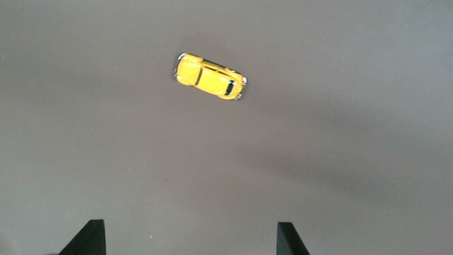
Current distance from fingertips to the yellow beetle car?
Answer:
I estimate 31 cm.
